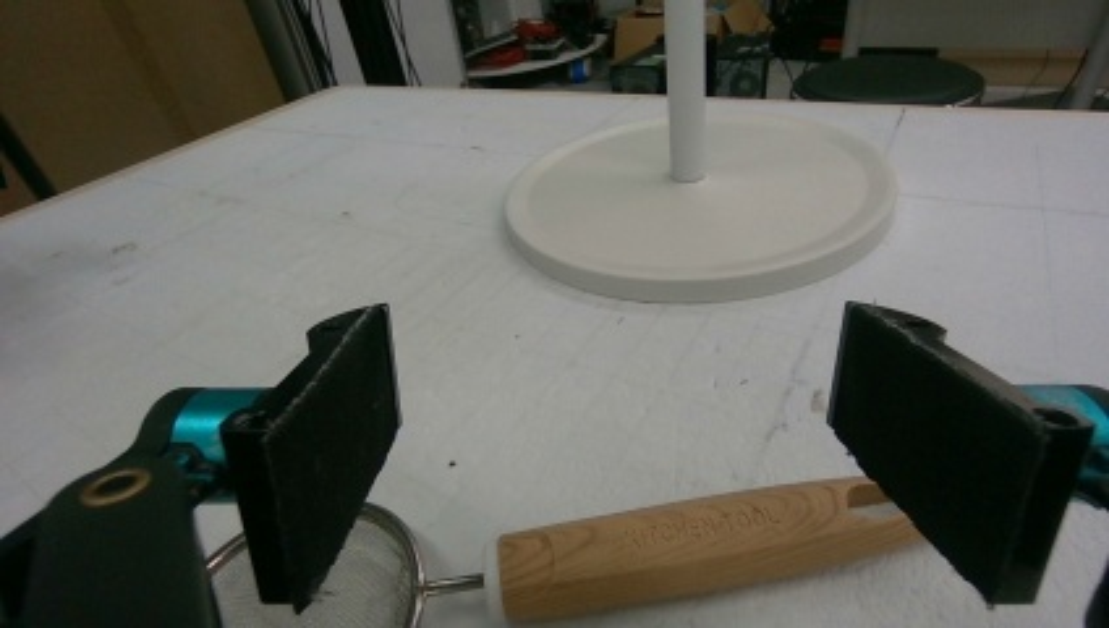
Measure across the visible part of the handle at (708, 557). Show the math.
Real span: about 2.2 cm
Endpoints: (698, 501), (715, 593)
Span in the image = sqrt((715 - 698)^2 + (593 - 501)^2) = 94 px
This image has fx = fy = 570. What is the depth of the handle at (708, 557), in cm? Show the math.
Depth = focal length * real span / span in the image = 570 * 2.2 / 94 = 13.3 cm
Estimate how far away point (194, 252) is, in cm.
36.4
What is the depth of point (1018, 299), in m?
0.217
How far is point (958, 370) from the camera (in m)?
0.072
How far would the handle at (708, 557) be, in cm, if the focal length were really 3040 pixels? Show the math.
Depth = focal length * real span / span in the image = 3040 * 2.2 / 94 = 71.1 cm
